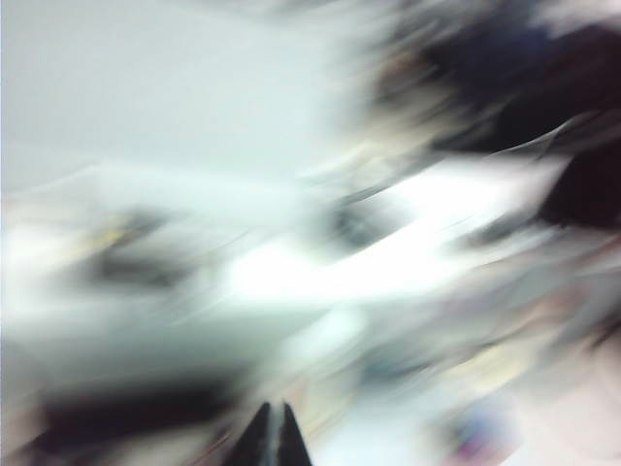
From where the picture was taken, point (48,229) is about 52.9 cm away.
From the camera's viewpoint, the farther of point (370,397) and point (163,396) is point (370,397).
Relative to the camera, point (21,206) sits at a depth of 51.1 cm.
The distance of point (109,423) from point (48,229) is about 23.8 cm.
